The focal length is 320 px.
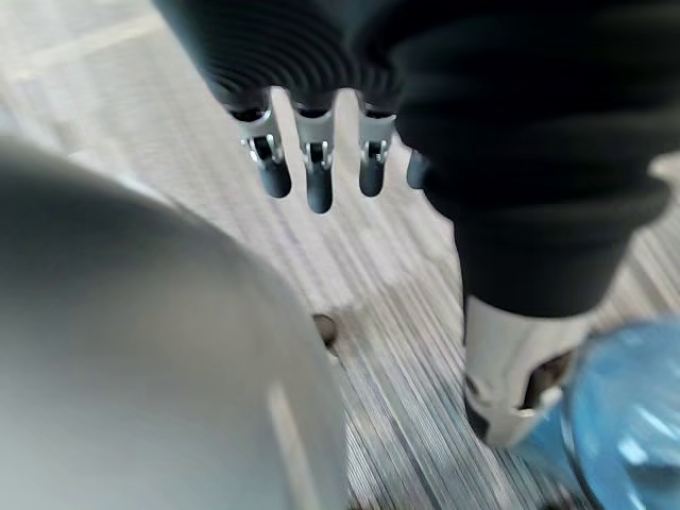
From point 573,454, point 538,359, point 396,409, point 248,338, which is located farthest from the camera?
point 396,409

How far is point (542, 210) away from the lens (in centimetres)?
4.7

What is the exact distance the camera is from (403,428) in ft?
1.674

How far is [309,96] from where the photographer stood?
0.084 m

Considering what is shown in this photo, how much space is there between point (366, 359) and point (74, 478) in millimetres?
453

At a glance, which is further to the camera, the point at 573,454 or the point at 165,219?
the point at 573,454

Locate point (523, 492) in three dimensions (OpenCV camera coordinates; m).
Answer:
(0.277, 0.362, 0.512)

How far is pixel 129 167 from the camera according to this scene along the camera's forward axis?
21.93 inches

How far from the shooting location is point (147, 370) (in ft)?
0.403

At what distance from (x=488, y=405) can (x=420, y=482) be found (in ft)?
1.662

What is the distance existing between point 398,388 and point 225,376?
0.424 metres

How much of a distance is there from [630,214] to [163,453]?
0.151m

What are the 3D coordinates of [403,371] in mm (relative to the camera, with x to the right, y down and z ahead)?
(89, 176, 531)

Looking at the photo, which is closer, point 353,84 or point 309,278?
point 353,84

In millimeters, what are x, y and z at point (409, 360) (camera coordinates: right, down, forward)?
(101, 160, 536)

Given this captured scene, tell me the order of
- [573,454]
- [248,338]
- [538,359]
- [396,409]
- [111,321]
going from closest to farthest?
[538,359] → [111,321] → [248,338] → [573,454] → [396,409]

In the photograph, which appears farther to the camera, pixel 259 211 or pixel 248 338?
pixel 259 211

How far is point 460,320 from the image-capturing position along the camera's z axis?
1.851 ft

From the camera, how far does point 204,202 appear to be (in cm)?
55.6

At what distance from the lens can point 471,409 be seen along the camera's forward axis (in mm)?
99

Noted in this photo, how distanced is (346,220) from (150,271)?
0.459 metres

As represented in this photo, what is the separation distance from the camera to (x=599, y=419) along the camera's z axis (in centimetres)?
30.2

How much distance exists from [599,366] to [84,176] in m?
0.447
